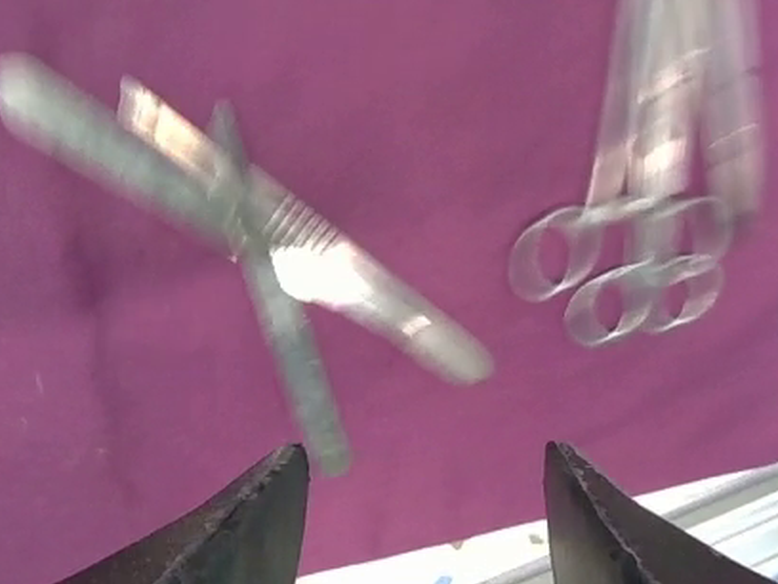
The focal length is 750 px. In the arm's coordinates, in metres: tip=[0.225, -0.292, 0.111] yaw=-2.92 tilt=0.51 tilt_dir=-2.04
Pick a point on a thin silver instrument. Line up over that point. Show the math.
Thin silver instrument: pixel (285, 323)
Where the gripper would land: (334, 281)
Gap right in the picture: about -0.017 m
Gap up in the picture: about -0.012 m
Picture right, in the arm's axes = (cos(yaw), sin(yaw)) = (cos(-2.92), sin(-2.92)) = (-0.976, -0.220)
Picture up, in the arm's axes = (-sin(yaw), cos(yaw)) = (0.220, -0.976)
Move = gap right * picture right + gap up * picture up = -0.017 * (-0.976, -0.220) + (-0.012) * (0.220, -0.976) = (0.014, 0.015) m
New position = tip + move = (0.225, -0.292) + (0.014, 0.015) = (0.239, -0.277) m
Distance to move = sqrt(0.014^2 + 0.015^2) = 0.021 m
Lined up to begin with (within 0.02 m)? 0.021 >= 0.02, so no
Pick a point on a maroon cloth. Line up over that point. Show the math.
Maroon cloth: pixel (60, 373)
Where the gripper would land: (334, 281)
Gap right in the picture: about -0.081 m
Gap up in the picture: about -0.018 m
Picture right, in the arm's axes = (cos(yaw), sin(yaw)) = (cos(-2.92), sin(-2.92)) = (-0.976, -0.220)
Picture up, in the arm's axes = (-sin(yaw), cos(yaw)) = (0.220, -0.976)
Move = gap right * picture right + gap up * picture up = -0.081 * (-0.976, -0.220) + (-0.018) * (0.220, -0.976) = (0.075, 0.035) m
New position = tip + move = (0.225, -0.292) + (0.075, 0.035) = (0.300, -0.257) m
Distance to move = sqrt(0.075^2 + 0.035^2) = 0.083 m
Lined up to begin with (within 0.02 m)? 0.083 >= 0.02, so no
